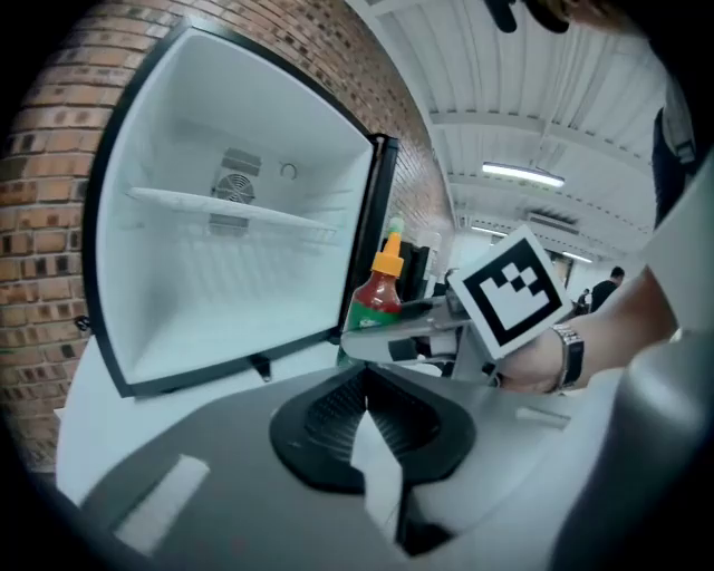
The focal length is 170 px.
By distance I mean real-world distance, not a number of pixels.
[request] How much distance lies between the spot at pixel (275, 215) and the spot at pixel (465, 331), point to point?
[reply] 284 mm.
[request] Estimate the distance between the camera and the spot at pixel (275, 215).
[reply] 238 mm.
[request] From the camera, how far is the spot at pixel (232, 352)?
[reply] 205 mm.
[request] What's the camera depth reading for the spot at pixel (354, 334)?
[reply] 156 mm.
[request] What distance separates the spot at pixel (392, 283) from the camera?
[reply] 178 mm.
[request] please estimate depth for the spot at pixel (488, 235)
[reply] 4457 mm.
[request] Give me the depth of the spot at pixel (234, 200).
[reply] 291 mm.
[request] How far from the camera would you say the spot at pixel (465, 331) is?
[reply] 103 mm.
